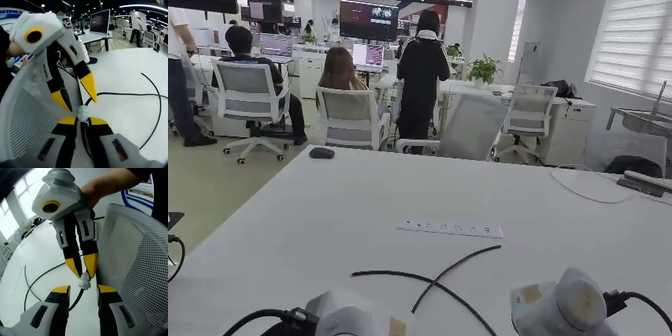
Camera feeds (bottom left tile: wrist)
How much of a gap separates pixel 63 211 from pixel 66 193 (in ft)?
0.121

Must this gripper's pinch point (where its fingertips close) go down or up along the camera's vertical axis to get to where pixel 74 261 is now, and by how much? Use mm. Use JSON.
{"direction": "up", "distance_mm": 42}

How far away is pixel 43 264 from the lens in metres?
0.387

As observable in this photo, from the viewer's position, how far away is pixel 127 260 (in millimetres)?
163

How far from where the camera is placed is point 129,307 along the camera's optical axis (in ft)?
0.144

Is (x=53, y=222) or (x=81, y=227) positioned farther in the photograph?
(x=53, y=222)

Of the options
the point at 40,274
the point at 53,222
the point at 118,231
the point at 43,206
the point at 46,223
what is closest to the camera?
the point at 43,206

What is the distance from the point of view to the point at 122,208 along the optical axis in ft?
0.461

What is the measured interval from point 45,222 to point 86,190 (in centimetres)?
125.4

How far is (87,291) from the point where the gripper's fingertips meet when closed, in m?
0.147

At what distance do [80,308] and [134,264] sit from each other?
218 millimetres

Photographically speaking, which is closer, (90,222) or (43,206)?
(43,206)

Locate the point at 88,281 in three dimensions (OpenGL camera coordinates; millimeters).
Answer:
(7, -50, -120)

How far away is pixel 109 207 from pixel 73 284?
0.296 m

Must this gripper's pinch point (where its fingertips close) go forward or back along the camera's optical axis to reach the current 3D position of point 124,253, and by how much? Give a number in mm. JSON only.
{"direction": "forward", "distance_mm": 61}

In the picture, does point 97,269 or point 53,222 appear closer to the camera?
point 53,222

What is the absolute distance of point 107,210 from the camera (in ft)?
0.629

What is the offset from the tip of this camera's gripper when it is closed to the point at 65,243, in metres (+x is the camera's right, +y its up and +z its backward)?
(-0.037, 0.075, -0.015)

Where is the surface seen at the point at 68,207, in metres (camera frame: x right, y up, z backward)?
(-0.023, 0.066, -0.095)

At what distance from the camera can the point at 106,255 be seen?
254 millimetres

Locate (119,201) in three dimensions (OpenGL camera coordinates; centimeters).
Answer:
(107.1, 150.5, -163.2)

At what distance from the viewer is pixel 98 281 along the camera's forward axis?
264 mm

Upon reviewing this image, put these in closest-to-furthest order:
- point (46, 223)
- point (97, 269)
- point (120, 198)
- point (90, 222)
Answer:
point (90, 222) < point (97, 269) < point (46, 223) < point (120, 198)

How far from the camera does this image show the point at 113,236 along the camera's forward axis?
21.1 cm

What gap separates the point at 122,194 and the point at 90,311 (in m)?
2.379

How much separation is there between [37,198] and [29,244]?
83.2cm

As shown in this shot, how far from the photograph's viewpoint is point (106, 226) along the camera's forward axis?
220 millimetres
